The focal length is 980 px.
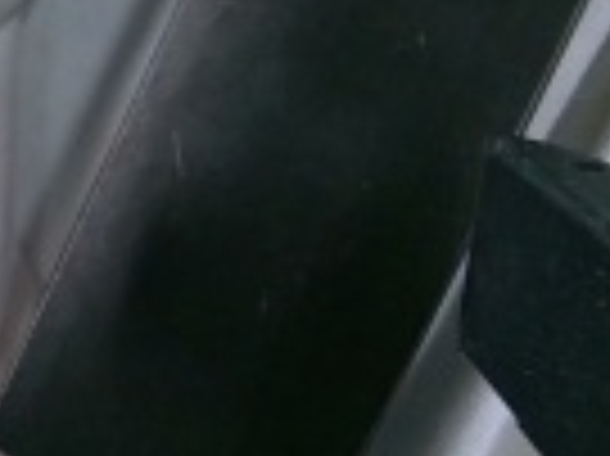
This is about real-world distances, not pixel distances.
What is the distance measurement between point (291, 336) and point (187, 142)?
0.029 m

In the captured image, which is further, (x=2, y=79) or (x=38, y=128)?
(x=38, y=128)

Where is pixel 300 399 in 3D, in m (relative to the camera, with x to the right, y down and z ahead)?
(-0.001, 0.023, 0.132)

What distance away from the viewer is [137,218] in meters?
0.132

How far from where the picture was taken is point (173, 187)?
0.132 m

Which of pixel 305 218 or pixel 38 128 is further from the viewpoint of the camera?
pixel 38 128

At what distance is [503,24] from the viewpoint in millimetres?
131

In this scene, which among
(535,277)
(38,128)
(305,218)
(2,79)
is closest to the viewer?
(535,277)

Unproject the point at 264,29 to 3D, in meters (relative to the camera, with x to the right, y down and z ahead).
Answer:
(-0.006, -0.027, 0.132)

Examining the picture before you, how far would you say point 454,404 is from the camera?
0.571 ft

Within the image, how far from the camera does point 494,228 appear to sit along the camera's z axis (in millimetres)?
105

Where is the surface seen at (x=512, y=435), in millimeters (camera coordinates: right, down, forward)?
(31, 32, 160)

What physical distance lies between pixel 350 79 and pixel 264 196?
1.9cm

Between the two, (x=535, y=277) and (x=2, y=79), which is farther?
(x=2, y=79)

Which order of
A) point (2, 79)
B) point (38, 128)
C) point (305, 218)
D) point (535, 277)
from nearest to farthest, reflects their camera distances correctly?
point (535, 277), point (305, 218), point (2, 79), point (38, 128)

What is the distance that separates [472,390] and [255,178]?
0.063 m

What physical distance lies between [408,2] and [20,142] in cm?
9.4

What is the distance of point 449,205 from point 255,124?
2.7 centimetres

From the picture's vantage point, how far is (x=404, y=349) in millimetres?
131

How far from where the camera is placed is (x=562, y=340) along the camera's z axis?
9.4cm

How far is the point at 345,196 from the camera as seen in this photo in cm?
13.1

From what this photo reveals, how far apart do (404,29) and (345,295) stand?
0.035 meters

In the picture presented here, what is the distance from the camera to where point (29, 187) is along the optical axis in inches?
7.58
